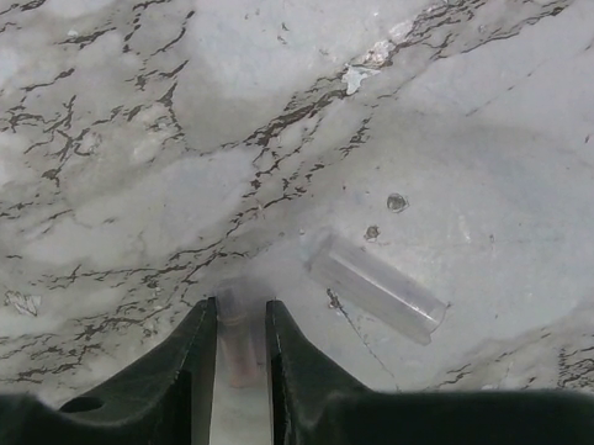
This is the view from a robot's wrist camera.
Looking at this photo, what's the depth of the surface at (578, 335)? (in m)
0.156 m.
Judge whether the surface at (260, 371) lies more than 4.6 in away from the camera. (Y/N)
Y.
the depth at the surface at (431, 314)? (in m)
0.153 m.
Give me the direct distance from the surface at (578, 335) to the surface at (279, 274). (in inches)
3.8 in.
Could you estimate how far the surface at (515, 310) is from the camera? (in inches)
6.0 in.
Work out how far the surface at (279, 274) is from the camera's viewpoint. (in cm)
14.9 cm.
